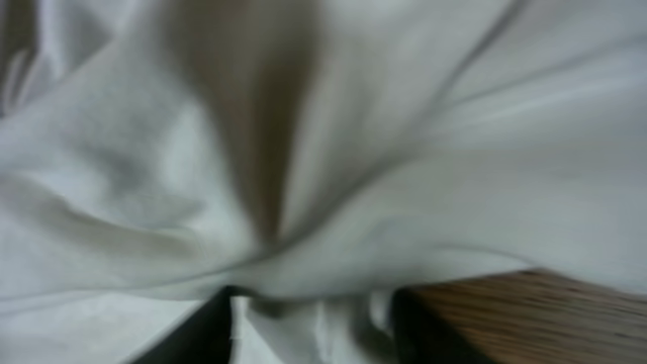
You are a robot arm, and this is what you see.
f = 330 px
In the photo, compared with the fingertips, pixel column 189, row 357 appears lower.
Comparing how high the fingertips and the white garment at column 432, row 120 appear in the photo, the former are lower.
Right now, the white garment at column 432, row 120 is 6 centimetres from the gripper tips.
